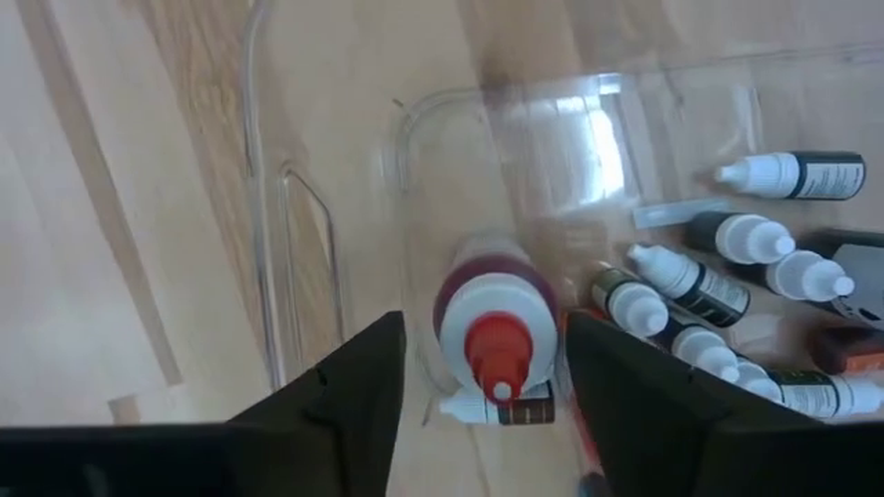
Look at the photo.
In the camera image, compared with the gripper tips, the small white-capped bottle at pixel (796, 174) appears higher.
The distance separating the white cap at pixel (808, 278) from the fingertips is 12.2 centimeters.
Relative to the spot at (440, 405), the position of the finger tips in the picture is higher.
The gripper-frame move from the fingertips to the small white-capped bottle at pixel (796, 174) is 12.0 centimeters right, 2.4 centimeters up and 6.8 centimeters forward.
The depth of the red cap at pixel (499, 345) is 9.3 centimeters.
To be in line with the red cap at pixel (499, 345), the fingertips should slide 0.1 centimeters right.
